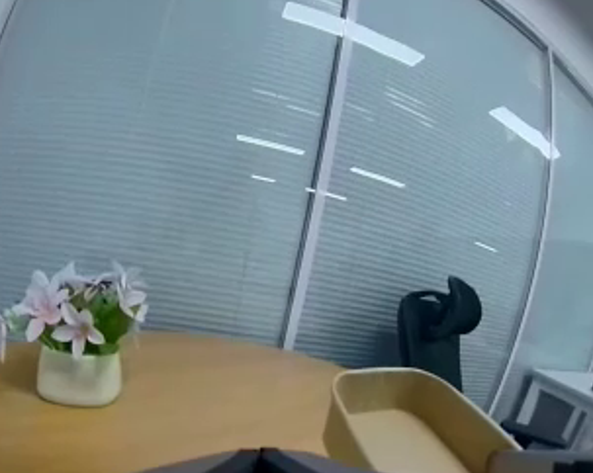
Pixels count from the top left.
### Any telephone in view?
Nope

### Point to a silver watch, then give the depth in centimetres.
I can't spot any silver watch.

